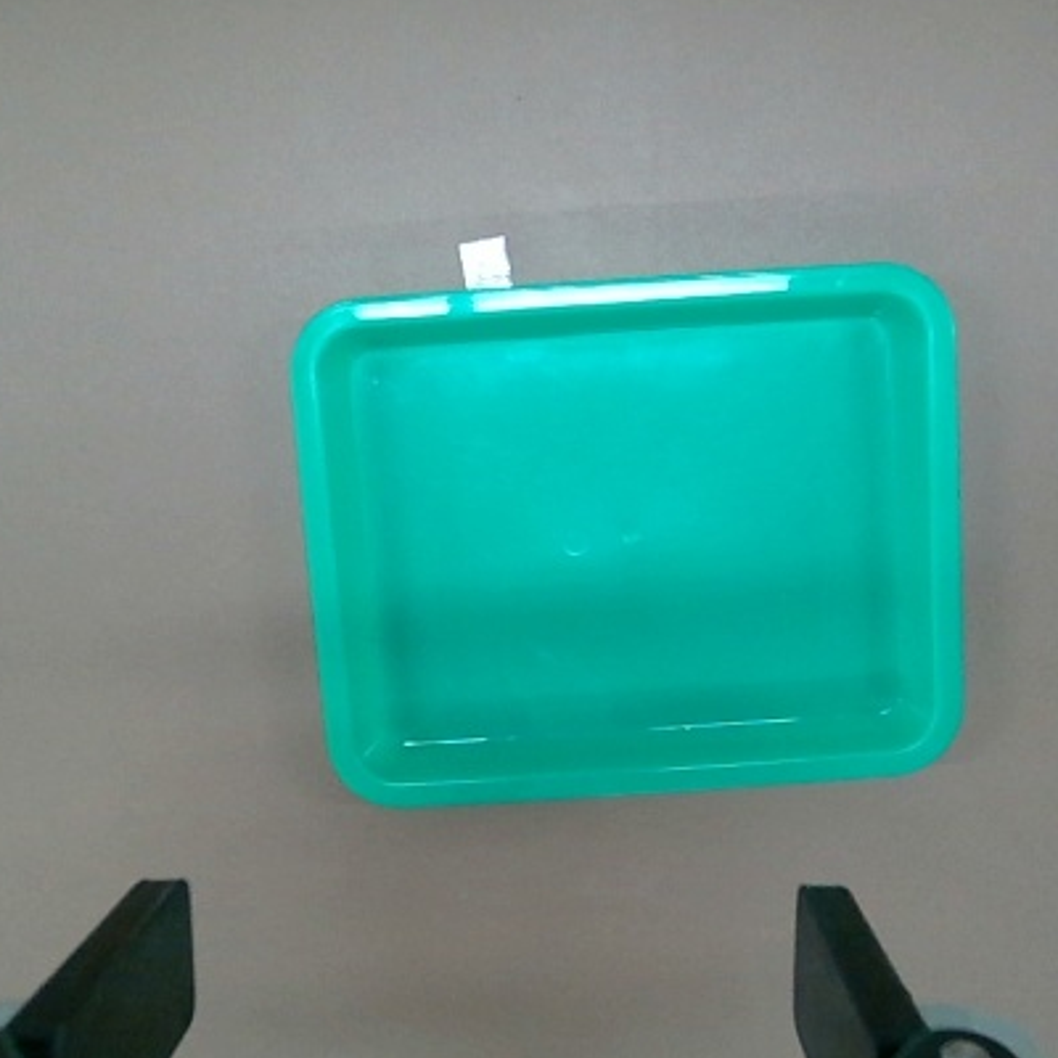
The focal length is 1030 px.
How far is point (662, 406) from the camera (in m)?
0.541
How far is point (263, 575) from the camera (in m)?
0.551
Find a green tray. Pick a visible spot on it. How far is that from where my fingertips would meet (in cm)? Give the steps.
Where the fingertips would meet: pixel (496, 906), depth ≈ 16.4 cm
Green tray: pixel (633, 527), depth ≈ 54.9 cm
Forward = object depth − fingertip depth = 54.9 − 16.4 = 38.5 cm
Right of the fingertips ≈ 4.9 cm
Down from the fingertips ≈ -5.8 cm
Straight-line distance = √(forward² + right² + down²) = √(38.5² + 4.9² + (-5.8)²) = 39.2 cm
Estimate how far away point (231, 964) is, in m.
0.578
